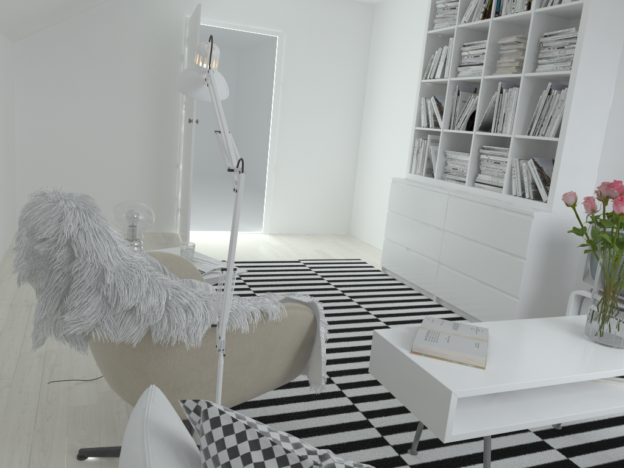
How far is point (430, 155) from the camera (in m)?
4.356
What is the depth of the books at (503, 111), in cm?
360.4
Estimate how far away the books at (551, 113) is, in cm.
327.2
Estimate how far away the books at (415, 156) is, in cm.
450.9
